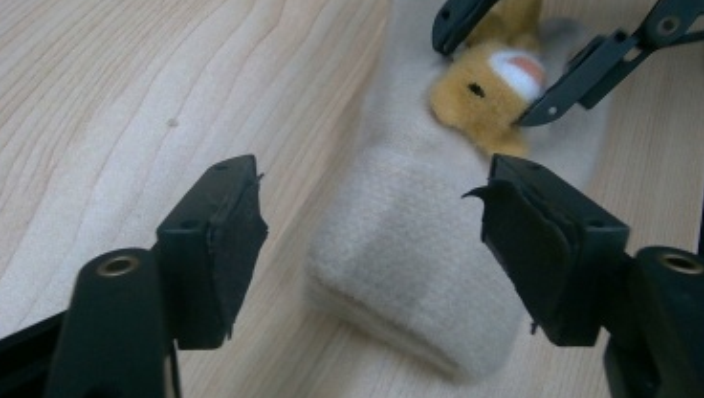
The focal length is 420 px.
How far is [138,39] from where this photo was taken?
0.593ft

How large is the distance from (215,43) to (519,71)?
0.131 metres

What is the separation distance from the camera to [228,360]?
142mm

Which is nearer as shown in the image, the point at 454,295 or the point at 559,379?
the point at 454,295

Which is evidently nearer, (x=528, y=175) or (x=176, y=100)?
(x=528, y=175)

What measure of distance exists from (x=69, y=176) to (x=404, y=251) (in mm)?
127

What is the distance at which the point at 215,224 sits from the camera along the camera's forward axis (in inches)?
2.96

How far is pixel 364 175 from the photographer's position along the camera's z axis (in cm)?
14.8

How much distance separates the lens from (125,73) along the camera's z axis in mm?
173

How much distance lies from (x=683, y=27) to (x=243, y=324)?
167 mm

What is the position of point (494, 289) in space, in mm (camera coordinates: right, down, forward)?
(50, 32, 146)

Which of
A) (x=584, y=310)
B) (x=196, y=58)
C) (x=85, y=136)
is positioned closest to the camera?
(x=584, y=310)

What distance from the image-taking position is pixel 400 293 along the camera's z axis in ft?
0.456

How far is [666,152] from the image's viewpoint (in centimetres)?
21.9

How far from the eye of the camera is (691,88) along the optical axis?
0.794ft

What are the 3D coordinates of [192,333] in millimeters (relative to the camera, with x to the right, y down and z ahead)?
(-30, 25, 78)

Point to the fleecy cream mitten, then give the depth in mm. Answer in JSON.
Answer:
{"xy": [419, 270], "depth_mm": 140}

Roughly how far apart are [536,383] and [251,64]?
0.178 m
